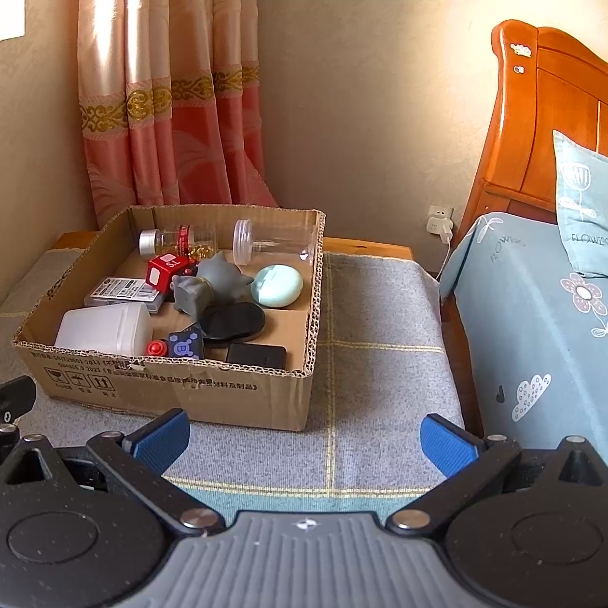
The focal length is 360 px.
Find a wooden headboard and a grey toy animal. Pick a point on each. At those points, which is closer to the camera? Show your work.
Wooden headboard: at (553, 81), depth ≈ 64.8 cm
Grey toy animal: at (220, 284), depth ≈ 33.0 cm
Compare the depths: 33.0 < 64.8
Closer to the camera: grey toy animal
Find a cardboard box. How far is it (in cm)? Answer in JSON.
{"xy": [215, 391], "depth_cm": 24.1}
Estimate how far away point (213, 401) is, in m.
0.252
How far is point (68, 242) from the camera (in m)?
0.460
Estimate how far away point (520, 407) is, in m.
0.632
